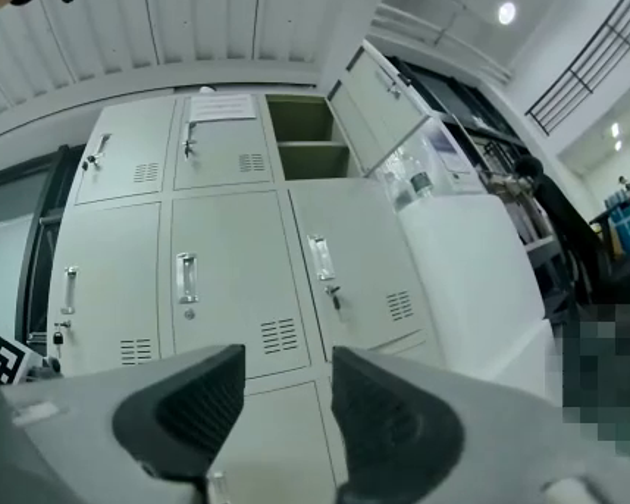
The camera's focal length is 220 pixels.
| point (x=425, y=63) z-depth (m) | 3.17 |
| point (x=194, y=234) camera distance (m) | 0.46 |
| viewer distance to point (x=486, y=130) (m) | 2.67 |
